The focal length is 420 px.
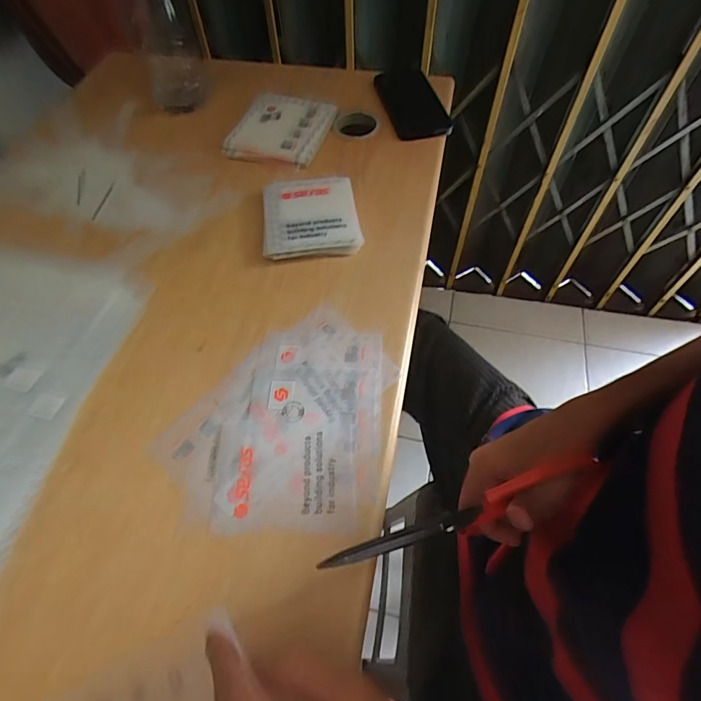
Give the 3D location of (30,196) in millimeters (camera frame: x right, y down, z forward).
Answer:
(-386, -185, 512)

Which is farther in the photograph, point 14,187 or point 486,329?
point 486,329

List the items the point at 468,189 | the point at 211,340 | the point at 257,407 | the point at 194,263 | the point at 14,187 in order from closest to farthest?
1. the point at 257,407
2. the point at 211,340
3. the point at 194,263
4. the point at 14,187
5. the point at 468,189

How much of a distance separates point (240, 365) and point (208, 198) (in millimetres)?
241

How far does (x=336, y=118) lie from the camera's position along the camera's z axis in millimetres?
595

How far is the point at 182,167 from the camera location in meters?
0.531

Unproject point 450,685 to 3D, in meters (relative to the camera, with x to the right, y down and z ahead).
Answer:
(0.097, 0.326, 0.414)

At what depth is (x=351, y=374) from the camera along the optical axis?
0.385 m

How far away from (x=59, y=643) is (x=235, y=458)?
0.158 m

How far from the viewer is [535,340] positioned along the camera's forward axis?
1301 mm

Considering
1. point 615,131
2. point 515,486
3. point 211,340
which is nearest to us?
point 515,486

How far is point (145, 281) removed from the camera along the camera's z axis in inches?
17.53

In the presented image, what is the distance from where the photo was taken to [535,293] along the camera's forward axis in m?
1.391

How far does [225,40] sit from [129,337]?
82.1 cm

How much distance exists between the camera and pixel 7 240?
0.481 metres

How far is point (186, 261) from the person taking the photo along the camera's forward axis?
18.05 inches

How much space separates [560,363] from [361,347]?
1.057m

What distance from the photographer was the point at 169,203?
513 millimetres

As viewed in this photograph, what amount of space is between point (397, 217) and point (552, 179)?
0.697 meters

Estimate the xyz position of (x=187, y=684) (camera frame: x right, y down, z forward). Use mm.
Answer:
(-102, 210, 267)

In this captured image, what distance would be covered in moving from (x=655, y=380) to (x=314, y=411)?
0.274 meters

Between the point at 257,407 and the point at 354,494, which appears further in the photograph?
the point at 257,407

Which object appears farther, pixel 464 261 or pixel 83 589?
pixel 464 261
